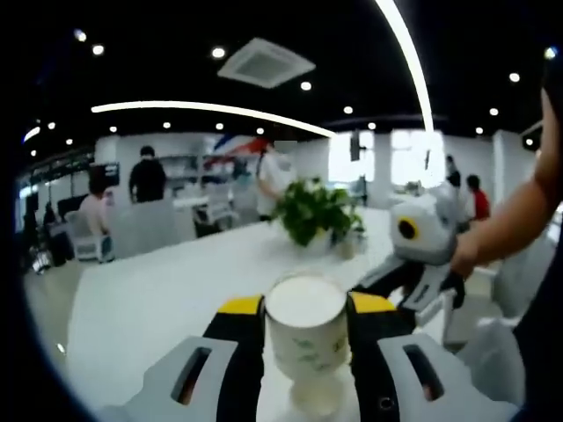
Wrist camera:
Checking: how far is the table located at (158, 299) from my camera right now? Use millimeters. 424 millimeters
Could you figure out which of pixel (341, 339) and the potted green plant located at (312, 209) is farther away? the potted green plant located at (312, 209)
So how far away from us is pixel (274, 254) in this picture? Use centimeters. 81.7 centimeters
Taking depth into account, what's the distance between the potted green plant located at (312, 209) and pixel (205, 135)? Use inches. 206.6 inches
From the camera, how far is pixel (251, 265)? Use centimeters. 71.5 centimeters
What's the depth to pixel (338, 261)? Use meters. 0.738 meters
